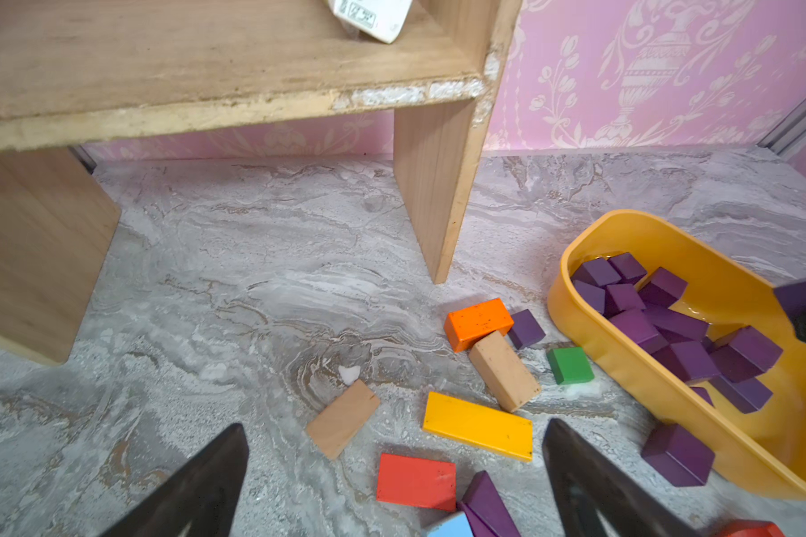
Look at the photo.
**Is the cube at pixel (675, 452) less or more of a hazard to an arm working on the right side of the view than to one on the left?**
more

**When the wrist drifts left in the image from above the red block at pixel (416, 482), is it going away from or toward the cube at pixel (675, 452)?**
away from

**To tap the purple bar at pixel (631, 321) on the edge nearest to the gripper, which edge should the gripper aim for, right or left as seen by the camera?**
left

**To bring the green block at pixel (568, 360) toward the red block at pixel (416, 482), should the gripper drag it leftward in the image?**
yes

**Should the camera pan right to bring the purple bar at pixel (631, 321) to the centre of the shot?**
yes

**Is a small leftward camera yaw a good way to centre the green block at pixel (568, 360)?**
no

